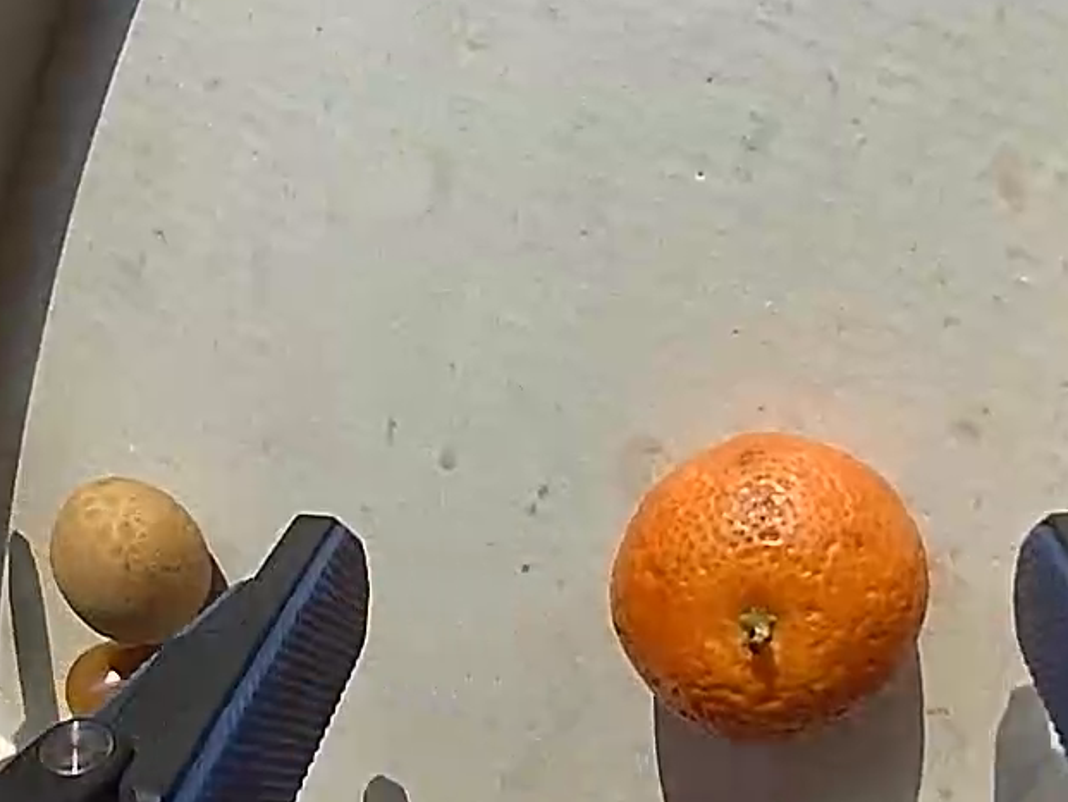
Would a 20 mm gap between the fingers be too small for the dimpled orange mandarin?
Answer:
yes
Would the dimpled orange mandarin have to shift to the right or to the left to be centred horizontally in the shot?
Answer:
left
